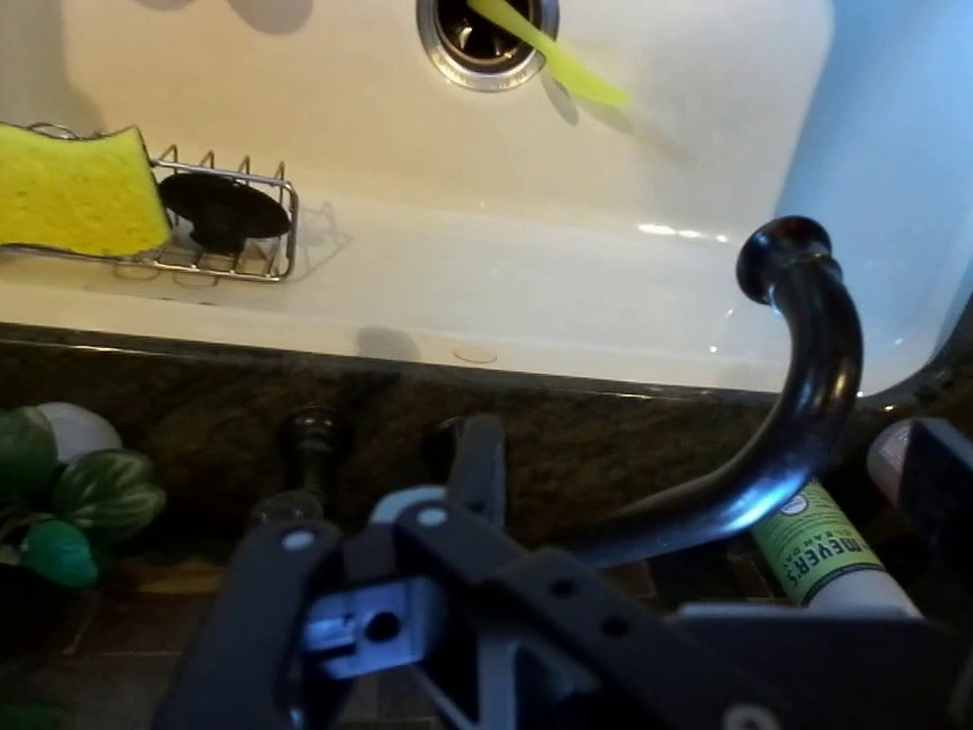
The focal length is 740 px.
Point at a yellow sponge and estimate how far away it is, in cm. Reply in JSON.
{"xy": [16, 186], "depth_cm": 43.0}
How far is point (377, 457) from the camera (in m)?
0.509
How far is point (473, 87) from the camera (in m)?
0.615
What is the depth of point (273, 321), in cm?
48.6
